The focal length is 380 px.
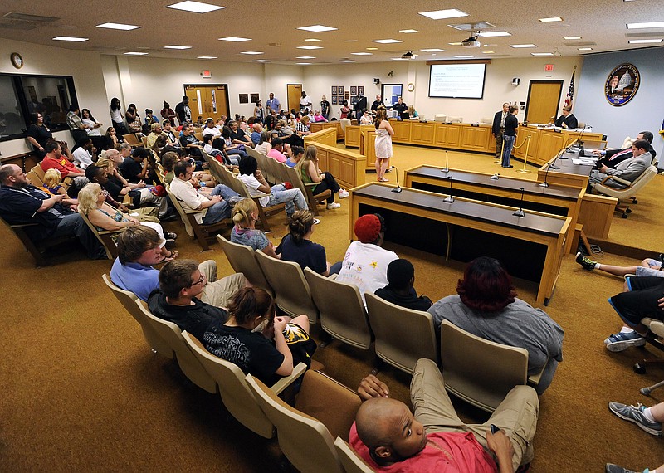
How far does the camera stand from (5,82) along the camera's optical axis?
7.49 meters

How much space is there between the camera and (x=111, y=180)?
521cm

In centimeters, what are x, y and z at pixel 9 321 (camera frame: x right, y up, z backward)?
(-276, -73, -329)

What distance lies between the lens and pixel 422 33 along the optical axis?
6.93 metres

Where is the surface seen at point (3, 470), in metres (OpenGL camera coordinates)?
(-1.69, -1.20, -1.97)

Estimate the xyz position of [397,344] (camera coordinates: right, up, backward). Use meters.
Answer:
(0.39, -0.65, -2.29)

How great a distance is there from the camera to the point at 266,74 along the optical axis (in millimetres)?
17062

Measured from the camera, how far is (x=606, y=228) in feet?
15.3

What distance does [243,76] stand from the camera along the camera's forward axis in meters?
16.2

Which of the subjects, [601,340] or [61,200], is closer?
[601,340]

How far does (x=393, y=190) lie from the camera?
4598 millimetres

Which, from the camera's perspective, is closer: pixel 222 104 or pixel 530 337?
pixel 530 337

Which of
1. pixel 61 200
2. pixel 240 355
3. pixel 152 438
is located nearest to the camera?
pixel 240 355

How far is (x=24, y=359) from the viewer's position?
2812 mm

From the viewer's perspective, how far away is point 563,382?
2553mm

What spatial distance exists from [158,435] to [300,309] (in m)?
1.15

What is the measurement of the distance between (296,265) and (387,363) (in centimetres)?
91

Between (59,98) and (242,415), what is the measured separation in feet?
34.8

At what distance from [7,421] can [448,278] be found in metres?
3.64

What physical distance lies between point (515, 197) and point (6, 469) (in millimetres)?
4957

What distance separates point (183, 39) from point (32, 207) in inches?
199

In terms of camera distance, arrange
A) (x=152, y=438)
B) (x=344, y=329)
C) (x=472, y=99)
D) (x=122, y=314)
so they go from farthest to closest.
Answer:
(x=472, y=99) > (x=122, y=314) > (x=344, y=329) > (x=152, y=438)

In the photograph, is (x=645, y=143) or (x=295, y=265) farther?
(x=645, y=143)
